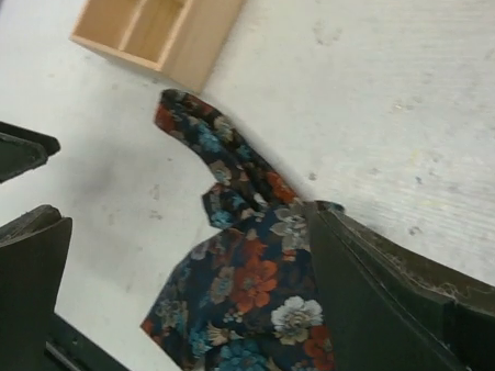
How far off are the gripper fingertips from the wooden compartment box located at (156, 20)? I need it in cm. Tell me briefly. Around 35.2 centimeters to the wooden compartment box.
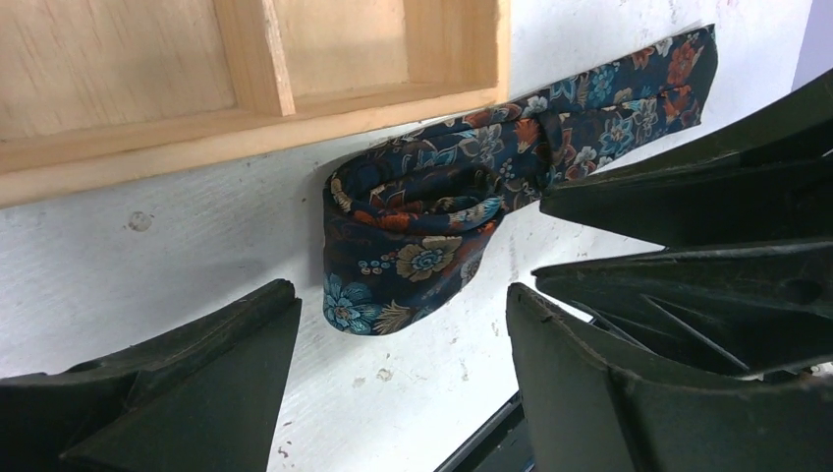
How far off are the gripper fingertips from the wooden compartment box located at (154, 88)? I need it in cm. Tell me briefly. Around 10.1 centimeters to the wooden compartment box.
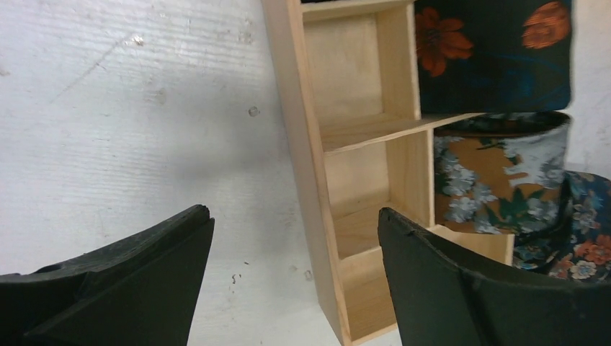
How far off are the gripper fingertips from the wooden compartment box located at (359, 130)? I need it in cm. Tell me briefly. Around 9.1 centimeters to the wooden compartment box.
